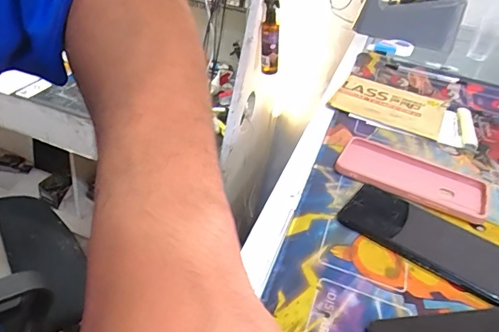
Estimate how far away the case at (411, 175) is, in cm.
51.4
